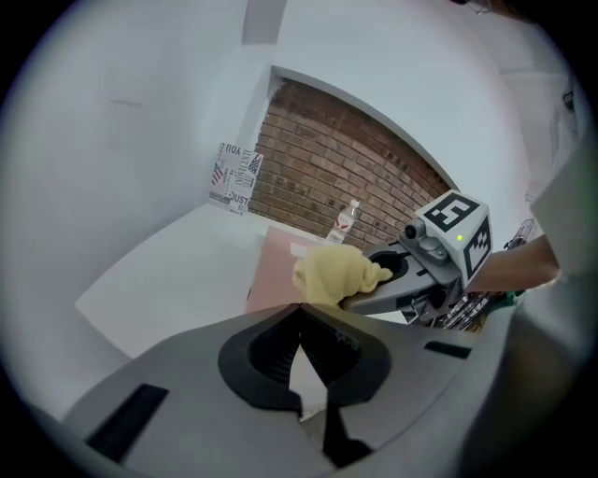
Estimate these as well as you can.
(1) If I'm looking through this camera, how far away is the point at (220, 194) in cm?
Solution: 52.2 cm
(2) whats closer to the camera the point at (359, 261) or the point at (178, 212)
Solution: the point at (359, 261)
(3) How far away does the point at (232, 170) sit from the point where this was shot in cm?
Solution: 48.3 cm
